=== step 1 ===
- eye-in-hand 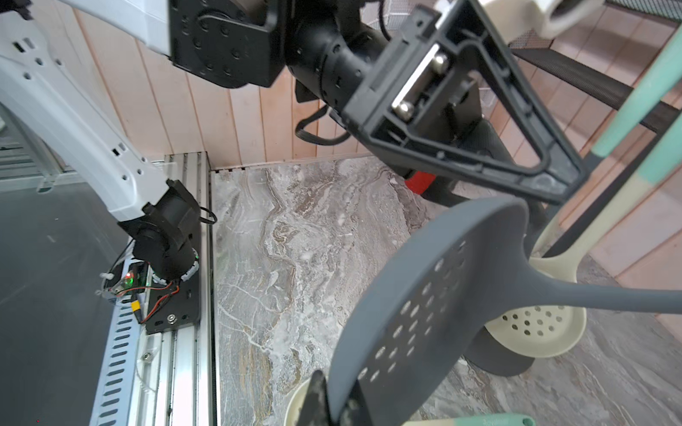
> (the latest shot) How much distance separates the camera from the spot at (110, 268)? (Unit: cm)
46.0 centimeters
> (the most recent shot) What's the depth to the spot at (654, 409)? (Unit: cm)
39.6 centimeters
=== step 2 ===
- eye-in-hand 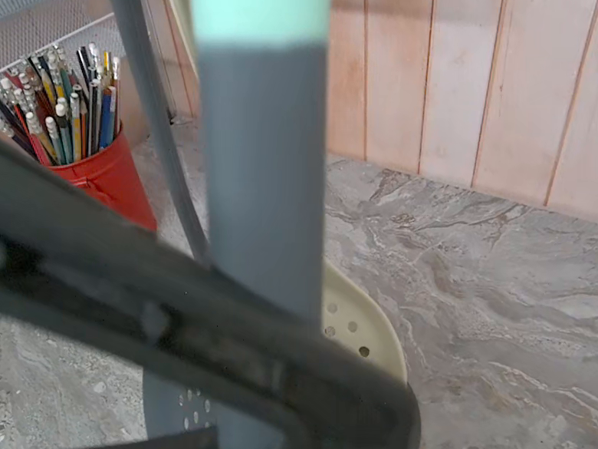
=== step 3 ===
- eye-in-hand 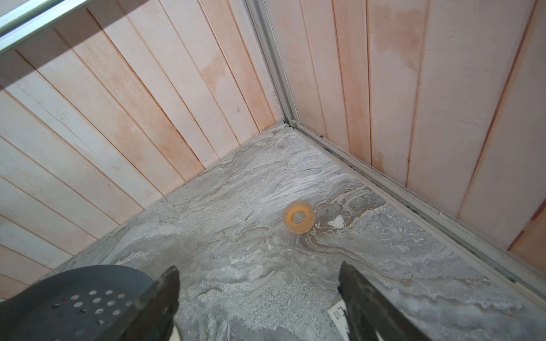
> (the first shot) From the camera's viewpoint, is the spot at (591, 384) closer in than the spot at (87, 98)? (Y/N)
N
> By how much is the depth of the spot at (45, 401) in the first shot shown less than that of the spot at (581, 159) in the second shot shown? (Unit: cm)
19.2 centimeters
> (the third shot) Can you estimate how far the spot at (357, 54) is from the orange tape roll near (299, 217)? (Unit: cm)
23.5 centimeters
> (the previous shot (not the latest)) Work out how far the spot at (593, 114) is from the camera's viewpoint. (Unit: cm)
50.3 centimeters
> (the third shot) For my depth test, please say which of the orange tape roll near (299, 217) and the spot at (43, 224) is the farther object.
the spot at (43, 224)
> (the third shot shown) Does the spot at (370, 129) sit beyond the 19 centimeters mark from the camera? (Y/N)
Y
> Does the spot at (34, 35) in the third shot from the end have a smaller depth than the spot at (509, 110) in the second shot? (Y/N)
Y
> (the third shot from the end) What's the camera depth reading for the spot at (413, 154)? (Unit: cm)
13.5 centimeters
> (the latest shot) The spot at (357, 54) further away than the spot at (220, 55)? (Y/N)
N
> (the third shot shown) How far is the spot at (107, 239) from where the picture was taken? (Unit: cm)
50.0 centimeters
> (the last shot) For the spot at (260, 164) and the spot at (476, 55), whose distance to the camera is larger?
the spot at (260, 164)
